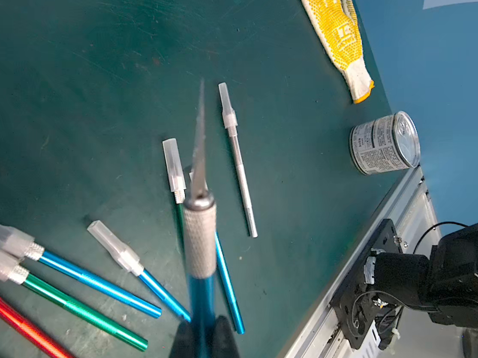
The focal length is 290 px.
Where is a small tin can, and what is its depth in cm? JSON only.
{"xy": [384, 142], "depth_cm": 38.4}
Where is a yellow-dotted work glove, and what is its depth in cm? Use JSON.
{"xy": [332, 17], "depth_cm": 41.5}
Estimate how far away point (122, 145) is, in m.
0.21
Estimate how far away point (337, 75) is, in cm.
42.2
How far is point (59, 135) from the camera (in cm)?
18.7
